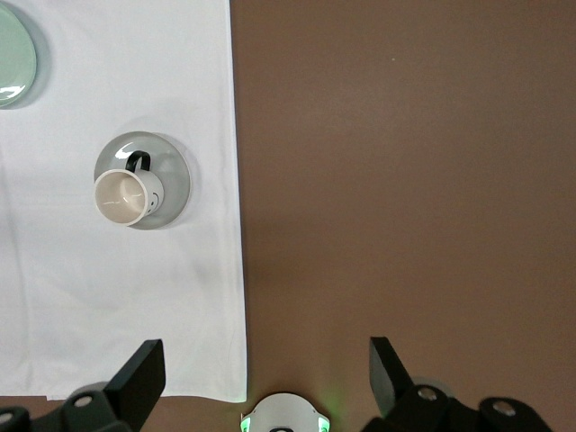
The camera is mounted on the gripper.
How far apart, point to point, are the white mug at 124,196 and point 139,283? Answer in a sentence. (Use 'N/A' if it's out of view.)

In the real scene, the white mug at 124,196 and point 139,283 are separated by 0.185 m, point to point.

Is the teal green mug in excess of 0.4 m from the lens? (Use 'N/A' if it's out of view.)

N/A

If you measured straight from point 510,15 to point 312,92 with a ruler, what would you get? Answer in a sentence.

A straight line from point 510,15 to point 312,92 would be 0.358 m long.

